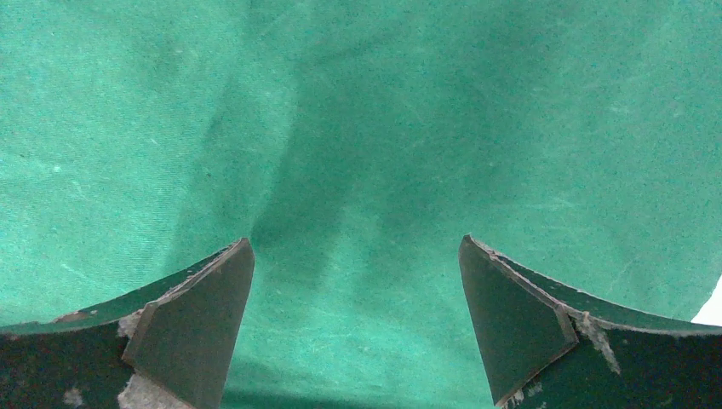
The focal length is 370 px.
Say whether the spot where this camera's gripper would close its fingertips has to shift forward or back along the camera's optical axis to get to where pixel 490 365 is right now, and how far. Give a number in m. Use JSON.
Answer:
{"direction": "back", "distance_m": 0.033}

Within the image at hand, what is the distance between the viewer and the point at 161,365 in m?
0.080

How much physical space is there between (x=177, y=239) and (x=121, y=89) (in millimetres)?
61

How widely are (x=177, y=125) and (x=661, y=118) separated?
0.209 meters

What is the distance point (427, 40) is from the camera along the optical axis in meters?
0.140

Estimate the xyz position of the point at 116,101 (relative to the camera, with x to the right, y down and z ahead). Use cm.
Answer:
(-8.8, -3.8, 13.2)

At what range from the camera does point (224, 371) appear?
0.385ft

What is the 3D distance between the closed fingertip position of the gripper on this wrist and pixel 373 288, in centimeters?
3.7

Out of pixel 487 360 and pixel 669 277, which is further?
pixel 669 277

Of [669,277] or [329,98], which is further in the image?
[669,277]

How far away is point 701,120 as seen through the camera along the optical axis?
170 millimetres

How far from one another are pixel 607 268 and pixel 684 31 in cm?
11.4

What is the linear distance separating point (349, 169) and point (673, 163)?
158 mm

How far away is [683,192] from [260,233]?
8.18 inches

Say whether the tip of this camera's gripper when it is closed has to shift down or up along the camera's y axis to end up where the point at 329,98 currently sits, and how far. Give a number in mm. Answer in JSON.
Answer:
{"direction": "up", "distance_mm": 58}

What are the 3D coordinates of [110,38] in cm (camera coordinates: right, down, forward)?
(-8.6, -5.7, 12.5)

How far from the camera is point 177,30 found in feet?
0.418

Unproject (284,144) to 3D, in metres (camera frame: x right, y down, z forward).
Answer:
(-0.030, -0.024, 0.147)

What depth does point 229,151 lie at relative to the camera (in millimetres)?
145

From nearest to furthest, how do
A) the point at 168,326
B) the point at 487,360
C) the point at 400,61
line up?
the point at 168,326 → the point at 487,360 → the point at 400,61

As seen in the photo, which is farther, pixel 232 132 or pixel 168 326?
pixel 232 132

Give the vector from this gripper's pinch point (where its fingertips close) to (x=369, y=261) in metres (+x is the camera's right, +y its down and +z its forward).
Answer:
(0.007, 0.009, 0.022)

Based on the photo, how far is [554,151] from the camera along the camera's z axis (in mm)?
165

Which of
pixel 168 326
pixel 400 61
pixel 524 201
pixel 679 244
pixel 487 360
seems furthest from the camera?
pixel 679 244

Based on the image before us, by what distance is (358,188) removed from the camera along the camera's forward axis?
0.158 meters

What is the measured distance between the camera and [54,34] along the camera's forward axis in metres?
0.123
